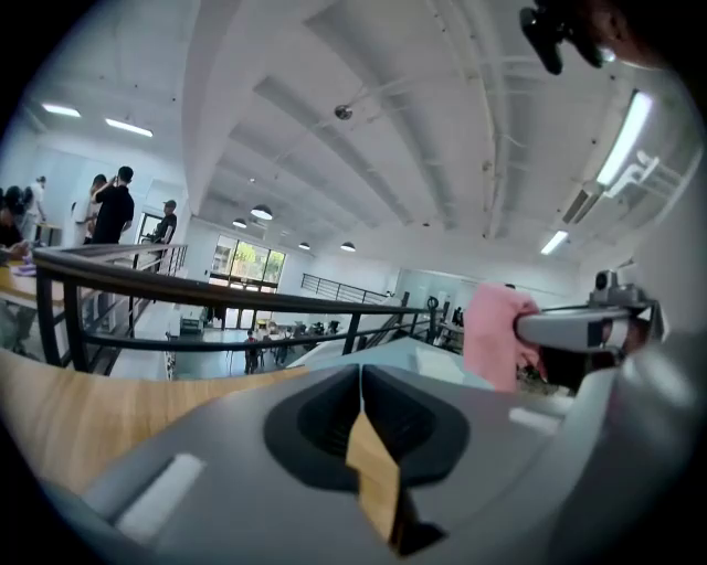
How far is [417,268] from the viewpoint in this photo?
571.3 cm

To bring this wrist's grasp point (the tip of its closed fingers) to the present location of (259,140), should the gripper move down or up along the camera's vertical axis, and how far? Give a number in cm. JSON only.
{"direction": "up", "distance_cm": 339.6}

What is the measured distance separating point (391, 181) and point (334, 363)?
180.46 inches

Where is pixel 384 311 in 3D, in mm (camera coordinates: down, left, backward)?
(277, -247, -1512)

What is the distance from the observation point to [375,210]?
5.678m

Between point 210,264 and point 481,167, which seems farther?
point 210,264

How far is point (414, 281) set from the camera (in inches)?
237.14

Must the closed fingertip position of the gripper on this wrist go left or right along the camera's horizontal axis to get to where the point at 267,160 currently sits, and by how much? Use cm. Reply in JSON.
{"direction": "left", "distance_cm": 236.5}

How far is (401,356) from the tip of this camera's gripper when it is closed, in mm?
1098

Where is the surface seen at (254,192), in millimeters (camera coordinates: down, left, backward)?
(-3189, 3683, -4975)

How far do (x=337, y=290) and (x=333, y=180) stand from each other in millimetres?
4399

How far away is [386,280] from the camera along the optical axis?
6.347m

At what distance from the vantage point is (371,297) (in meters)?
6.514

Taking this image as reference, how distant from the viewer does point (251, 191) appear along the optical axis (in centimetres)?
491.4

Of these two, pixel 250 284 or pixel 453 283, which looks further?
pixel 250 284

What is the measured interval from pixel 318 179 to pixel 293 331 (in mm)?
6482

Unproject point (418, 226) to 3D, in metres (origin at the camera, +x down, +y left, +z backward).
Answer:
(-2.031, -2.204, -5.784)

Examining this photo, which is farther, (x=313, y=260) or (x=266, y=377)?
(x=313, y=260)

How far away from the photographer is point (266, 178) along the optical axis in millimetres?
4294

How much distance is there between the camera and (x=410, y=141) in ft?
7.694

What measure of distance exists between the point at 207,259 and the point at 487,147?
913.6cm

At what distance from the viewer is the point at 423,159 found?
2772mm

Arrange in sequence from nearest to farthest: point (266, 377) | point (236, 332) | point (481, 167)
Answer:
point (266, 377) → point (481, 167) → point (236, 332)

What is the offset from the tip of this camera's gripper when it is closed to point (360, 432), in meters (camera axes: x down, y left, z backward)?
(0.379, 0.001, -0.273)

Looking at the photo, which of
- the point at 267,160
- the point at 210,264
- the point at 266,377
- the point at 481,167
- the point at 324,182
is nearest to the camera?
the point at 266,377

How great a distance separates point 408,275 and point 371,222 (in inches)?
101.22

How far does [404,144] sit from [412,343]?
3078 mm
